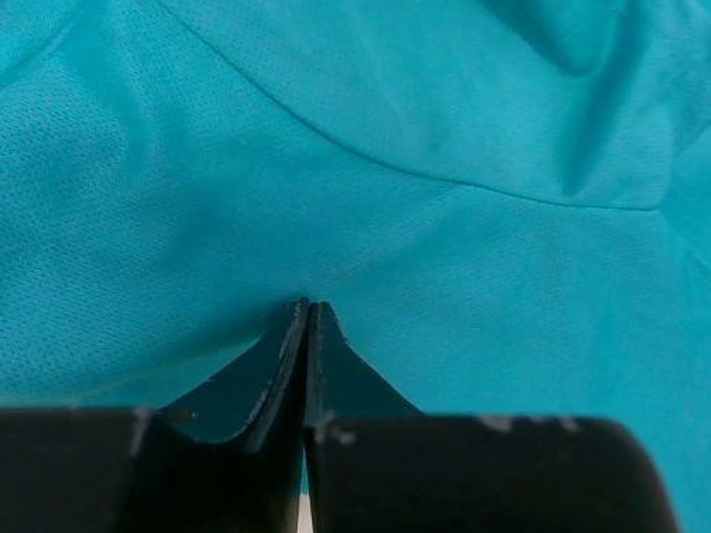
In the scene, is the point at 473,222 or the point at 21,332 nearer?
the point at 21,332

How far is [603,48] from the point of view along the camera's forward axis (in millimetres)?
175

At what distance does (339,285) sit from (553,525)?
0.126 m

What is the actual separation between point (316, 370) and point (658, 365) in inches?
6.40

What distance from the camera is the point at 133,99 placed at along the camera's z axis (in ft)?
0.426

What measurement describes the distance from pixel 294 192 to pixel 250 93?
2.8 centimetres

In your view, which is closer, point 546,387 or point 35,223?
point 35,223

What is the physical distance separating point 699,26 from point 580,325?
0.101 m

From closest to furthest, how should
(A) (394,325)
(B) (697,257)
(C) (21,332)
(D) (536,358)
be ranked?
1. (C) (21,332)
2. (A) (394,325)
3. (D) (536,358)
4. (B) (697,257)

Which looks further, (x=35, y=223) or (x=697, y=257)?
(x=697, y=257)

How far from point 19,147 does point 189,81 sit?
4.3cm

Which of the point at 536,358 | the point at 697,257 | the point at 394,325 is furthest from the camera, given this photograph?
the point at 697,257

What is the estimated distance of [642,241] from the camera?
19.6 centimetres

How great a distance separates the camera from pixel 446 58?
0.164 metres

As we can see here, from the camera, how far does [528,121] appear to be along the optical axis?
0.175 metres

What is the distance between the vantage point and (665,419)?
21.1cm

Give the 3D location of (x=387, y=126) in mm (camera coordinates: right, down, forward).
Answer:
(9, -40, 156)

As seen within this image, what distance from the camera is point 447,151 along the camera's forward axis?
16.3cm

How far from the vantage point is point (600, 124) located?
0.177m

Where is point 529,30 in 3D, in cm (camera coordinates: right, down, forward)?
(5.3, -7.2, 16.9)

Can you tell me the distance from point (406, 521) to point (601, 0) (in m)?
0.181

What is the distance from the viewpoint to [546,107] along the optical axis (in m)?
0.177

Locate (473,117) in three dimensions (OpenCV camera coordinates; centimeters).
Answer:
(3.5, -4.5, 16.7)
